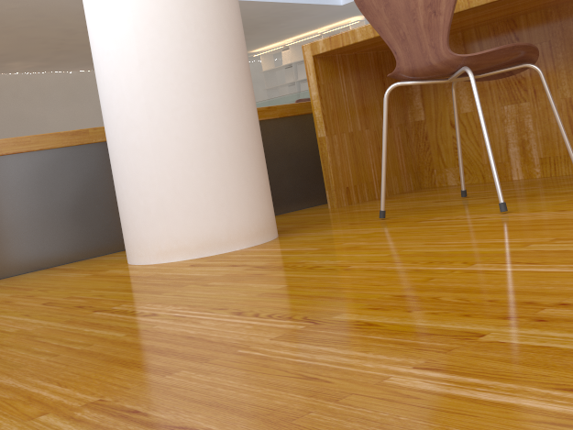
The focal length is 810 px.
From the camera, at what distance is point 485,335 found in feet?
2.98

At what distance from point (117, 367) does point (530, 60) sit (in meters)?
1.56

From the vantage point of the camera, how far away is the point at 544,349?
0.82 metres

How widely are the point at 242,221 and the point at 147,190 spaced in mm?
261

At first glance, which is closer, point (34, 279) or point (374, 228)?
point (374, 228)

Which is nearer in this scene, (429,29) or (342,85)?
(429,29)

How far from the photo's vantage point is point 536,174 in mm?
2782

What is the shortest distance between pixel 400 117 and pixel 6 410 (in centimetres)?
241

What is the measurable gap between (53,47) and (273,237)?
1076 cm

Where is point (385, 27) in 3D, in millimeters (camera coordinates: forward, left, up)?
(2158, -266, 502)

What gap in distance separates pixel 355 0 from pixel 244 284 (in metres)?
1.03

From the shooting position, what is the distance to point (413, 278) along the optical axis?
1.32 metres

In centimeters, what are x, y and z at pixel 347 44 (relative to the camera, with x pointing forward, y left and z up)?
(273, -21, 58)

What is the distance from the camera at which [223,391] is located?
2.83 ft

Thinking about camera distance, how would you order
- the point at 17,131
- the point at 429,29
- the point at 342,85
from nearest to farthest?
1. the point at 429,29
2. the point at 342,85
3. the point at 17,131

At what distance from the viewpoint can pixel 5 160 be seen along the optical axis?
244cm

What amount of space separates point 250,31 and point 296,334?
12.0m

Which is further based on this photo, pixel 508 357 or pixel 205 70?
pixel 205 70

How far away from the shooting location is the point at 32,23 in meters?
10.6

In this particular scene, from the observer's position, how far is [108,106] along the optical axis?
2157mm

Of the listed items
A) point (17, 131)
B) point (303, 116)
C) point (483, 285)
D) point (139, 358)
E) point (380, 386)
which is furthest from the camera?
point (17, 131)

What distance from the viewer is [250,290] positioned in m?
1.47

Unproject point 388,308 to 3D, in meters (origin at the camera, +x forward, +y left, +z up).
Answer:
(1.13, -0.14, -0.13)
